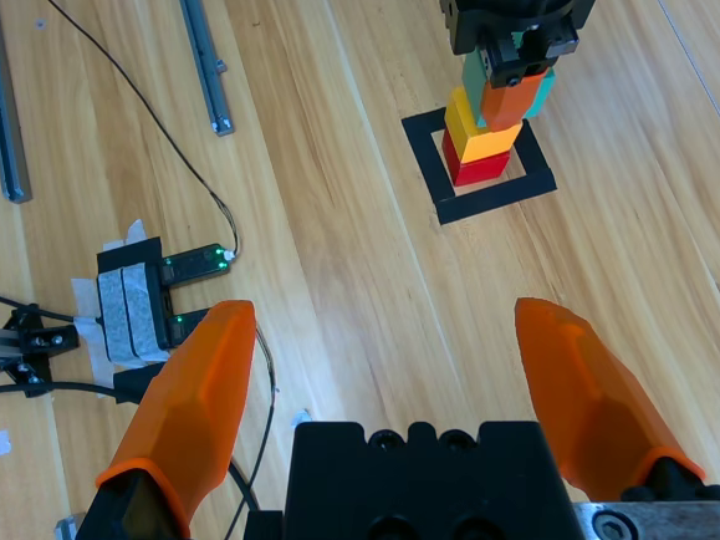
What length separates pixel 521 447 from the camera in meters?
0.076

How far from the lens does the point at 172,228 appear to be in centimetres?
41.7

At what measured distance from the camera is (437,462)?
0.074m

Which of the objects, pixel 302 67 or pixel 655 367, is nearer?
pixel 655 367

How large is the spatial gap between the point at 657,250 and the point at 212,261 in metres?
0.358

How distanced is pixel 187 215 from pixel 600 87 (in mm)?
374

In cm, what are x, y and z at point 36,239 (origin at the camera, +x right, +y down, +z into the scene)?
(-27.9, -2.6, 42.2)

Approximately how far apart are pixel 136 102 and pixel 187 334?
0.223 metres

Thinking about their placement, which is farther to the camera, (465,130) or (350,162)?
(350,162)

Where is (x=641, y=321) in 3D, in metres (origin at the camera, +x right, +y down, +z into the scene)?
(0.220, 0.040, 0.374)

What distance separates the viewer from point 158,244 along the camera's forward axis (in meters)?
0.413

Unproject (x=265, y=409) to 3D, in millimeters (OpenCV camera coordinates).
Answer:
(-74, 109, 377)

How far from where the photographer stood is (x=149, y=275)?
1.277 feet

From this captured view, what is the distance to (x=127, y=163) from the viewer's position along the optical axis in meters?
0.434

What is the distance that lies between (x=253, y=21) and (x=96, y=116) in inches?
6.61

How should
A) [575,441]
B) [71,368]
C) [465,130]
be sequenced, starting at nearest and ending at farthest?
[575,441] → [465,130] → [71,368]

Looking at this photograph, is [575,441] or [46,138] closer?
[575,441]

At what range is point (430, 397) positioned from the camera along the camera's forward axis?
37.1 centimetres

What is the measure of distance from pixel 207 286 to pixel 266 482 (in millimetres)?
162

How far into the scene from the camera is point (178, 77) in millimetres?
452

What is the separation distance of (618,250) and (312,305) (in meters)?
0.251

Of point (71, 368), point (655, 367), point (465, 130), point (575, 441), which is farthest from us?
point (71, 368)

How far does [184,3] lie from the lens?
454mm
